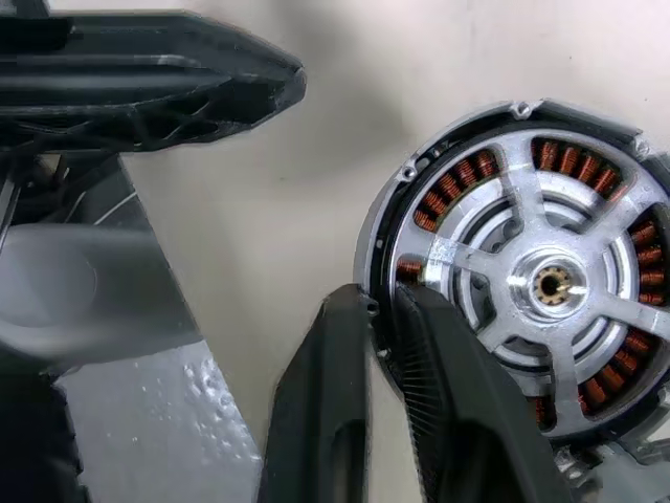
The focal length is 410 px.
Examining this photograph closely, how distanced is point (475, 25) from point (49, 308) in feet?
0.911

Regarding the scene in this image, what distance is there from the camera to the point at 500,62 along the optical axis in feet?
0.492

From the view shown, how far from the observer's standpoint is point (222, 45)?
0.094 meters

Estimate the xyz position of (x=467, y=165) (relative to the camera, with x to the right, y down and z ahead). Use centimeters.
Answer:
(3.0, -1.9, 9.3)

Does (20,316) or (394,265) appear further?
(20,316)

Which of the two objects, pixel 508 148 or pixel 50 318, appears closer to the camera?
pixel 508 148

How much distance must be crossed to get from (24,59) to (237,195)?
79mm

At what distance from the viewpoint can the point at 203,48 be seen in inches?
3.60

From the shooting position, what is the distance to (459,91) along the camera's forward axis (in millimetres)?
151

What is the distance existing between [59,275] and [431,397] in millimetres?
280

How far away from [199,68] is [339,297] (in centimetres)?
5.9

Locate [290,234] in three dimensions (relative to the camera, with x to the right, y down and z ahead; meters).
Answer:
(-0.015, -0.006, 0.150)

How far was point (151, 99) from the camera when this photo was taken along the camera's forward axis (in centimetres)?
8.9

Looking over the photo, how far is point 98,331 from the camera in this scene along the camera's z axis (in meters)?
0.270

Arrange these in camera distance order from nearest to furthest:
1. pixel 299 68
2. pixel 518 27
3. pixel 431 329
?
pixel 431 329 < pixel 299 68 < pixel 518 27

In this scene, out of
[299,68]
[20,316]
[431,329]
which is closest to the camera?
[431,329]

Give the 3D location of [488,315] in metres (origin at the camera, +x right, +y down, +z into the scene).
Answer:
(0.035, 0.014, 0.092)

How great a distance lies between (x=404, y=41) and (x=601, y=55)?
69 millimetres

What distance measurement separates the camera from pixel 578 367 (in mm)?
89

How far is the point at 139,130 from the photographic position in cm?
9.7

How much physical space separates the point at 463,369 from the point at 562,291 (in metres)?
0.038

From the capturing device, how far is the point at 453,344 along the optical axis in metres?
0.069
